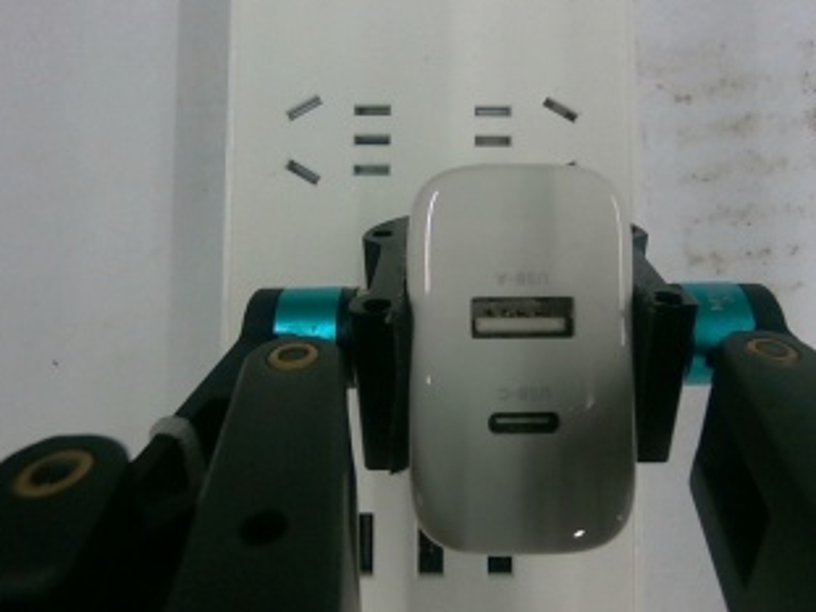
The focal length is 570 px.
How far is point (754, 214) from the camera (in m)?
0.15
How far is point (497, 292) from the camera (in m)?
0.09
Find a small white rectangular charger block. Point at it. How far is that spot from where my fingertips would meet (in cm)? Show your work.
Where the fingertips would meet: at (498, 329), depth ≈ 11.2 cm
Small white rectangular charger block: at (518, 358), depth ≈ 8.8 cm
Ahead = object depth - fingertip depth = 8.8 - 11.2 = -2.4 cm
Right of the fingertips ≈ 0.1 cm
Down from the fingertips ≈ 0.3 cm
Distance = √(ahead² + right² + down²) = √((-2.4)² + 0.1² + 0.3²) = 2.4 cm
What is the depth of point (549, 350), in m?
0.09
